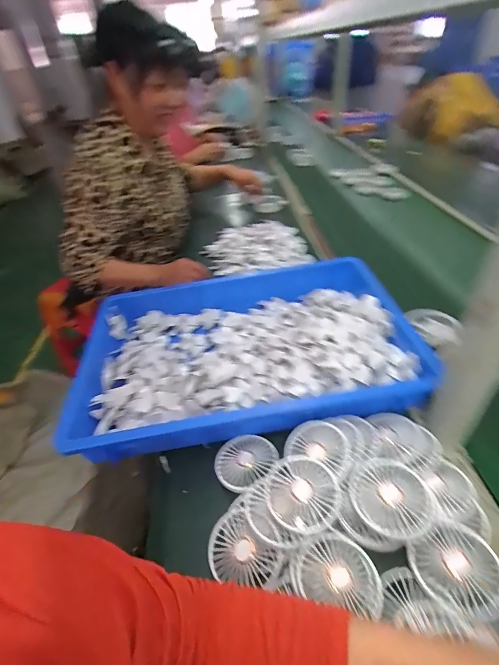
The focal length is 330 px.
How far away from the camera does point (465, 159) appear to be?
1978mm

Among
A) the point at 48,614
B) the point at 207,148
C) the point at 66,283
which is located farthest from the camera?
the point at 207,148

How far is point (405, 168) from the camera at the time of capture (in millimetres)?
2089

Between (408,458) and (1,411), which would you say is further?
(1,411)

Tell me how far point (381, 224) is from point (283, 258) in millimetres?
696

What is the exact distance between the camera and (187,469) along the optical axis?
0.497m

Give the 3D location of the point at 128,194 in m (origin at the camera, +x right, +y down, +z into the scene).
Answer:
(-0.321, -0.366, 0.885)

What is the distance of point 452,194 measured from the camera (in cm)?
210.9

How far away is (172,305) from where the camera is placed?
2.514ft

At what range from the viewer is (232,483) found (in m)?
0.465

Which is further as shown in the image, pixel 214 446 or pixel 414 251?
pixel 414 251

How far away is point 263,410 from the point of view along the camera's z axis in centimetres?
47.0

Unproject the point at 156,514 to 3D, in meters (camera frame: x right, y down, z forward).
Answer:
(-0.133, 0.261, 0.477)

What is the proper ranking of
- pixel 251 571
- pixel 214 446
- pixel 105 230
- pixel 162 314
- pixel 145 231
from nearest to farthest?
pixel 251 571 → pixel 214 446 → pixel 162 314 → pixel 105 230 → pixel 145 231

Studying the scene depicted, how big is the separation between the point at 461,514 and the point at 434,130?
7.250ft

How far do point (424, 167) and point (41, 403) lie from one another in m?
2.368

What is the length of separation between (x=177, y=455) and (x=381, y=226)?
1.273 meters

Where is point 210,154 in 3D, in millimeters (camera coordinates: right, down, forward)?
(-183, -843, 1580)

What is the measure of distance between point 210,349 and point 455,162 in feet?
7.067

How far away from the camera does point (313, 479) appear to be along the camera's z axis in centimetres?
41.9

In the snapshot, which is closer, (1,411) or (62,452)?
(62,452)

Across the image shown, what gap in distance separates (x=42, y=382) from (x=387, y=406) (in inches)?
42.63

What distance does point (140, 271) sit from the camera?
86.8 centimetres
